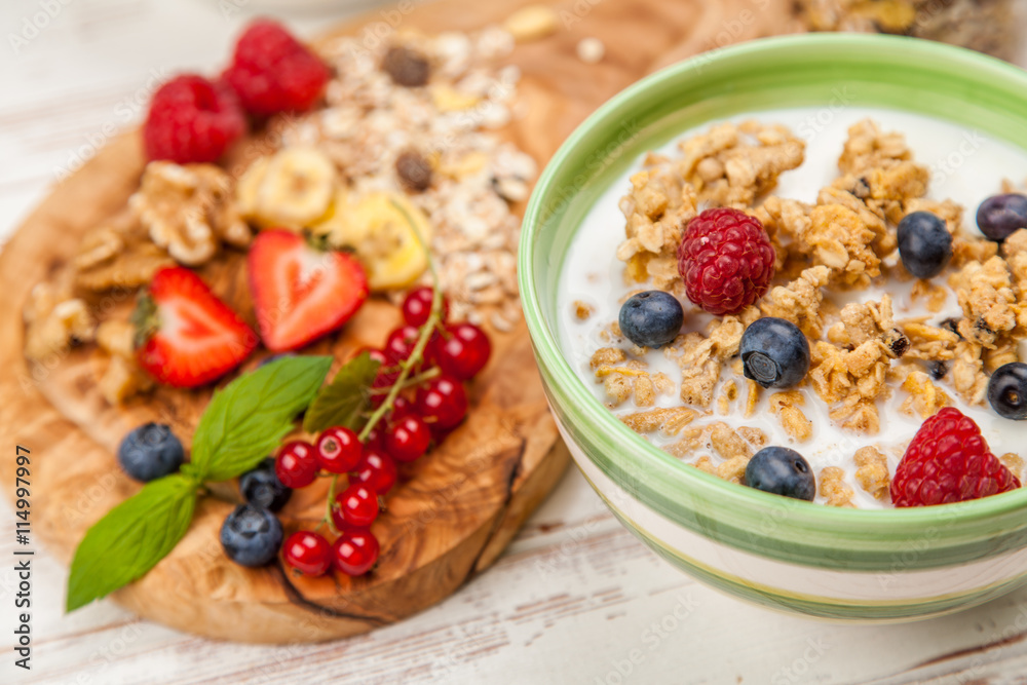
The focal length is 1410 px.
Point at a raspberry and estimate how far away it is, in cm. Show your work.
Location: (949, 464)
Edges: (896, 472), (995, 457)
Size in pixels = √((995 − 896)² + (472 − 457)²) = 100 px
Actual size ≈ 1.7 cm
Distance = focal length × actual size ÷ size in pixels = 1410 × 1.7 ÷ 100 = 24.0 cm
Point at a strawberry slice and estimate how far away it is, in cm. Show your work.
Location: (188, 331)
Edges: (147, 291), (228, 371)
Size in pixels = √((228 − 147)² + (371 − 291)²) = 114 px
Actual size ≈ 2.7 cm
Distance = focal length × actual size ÷ size in pixels = 1410 × 2.7 ÷ 114 = 33.4 cm
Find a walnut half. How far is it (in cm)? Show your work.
Location: (189, 211)
Edges: (143, 178), (241, 246)
Size in pixels = √((241 − 143)² + (246 − 178)²) = 119 px
Actual size ≈ 3.0 cm
Distance = focal length × actual size ÷ size in pixels = 1410 × 3.0 ÷ 119 = 35.5 cm
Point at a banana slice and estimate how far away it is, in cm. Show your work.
Location: (381, 237)
Edges: (333, 207), (427, 266)
Size in pixels = √((427 − 333)² + (266 − 207)²) = 111 px
Actual size ≈ 2.8 cm
Distance = focal length × actual size ÷ size in pixels = 1410 × 2.8 ÷ 111 = 35.6 cm
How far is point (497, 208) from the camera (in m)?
0.357
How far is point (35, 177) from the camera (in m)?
0.394
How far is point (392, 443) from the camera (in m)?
0.307
